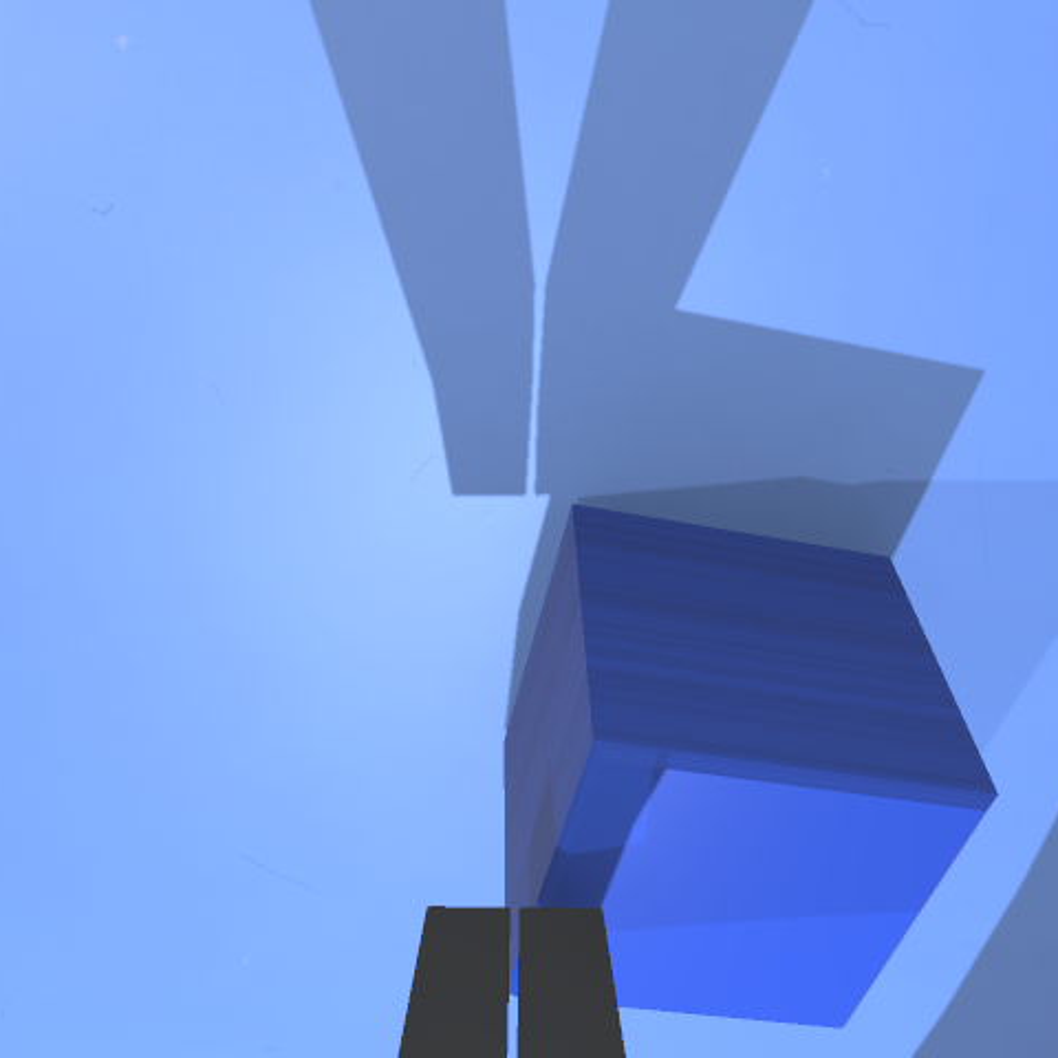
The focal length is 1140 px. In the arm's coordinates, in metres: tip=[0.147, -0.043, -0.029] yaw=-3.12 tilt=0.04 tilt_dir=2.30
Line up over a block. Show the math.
Block: at (732, 765)
Where the gripper would land: (510, 636)
Offset right in the picture ≈ 0.024 m
Offset up in the picture ≈ 0.022 m (measured in the arm's xy plane; from this camera angle, the point appears below the landing spot)
Picture right, in the arm's axes = (cos(yaw), sin(yaw)) = (cos(-3.12), sin(-3.12)) = (-1.000, -0.022)
Picture up, in the arm's axes = (-sin(yaw), cos(yaw)) = (0.022, -1.000)
Move = offset right × picture right + offset up × picture up = 0.024 × (-1.000, -0.022) + 0.022 × (0.022, -1.000) = (-0.024, -0.023) m
New position = tip + move = (0.147, -0.043) + (-0.024, -0.023) = (0.123, -0.066) m
Length of the move = √((-0.024)² + (-0.023)²) = 0.033 m
Lined up already (within 0.02 m)? 0.033 ≥ 0.02, so no
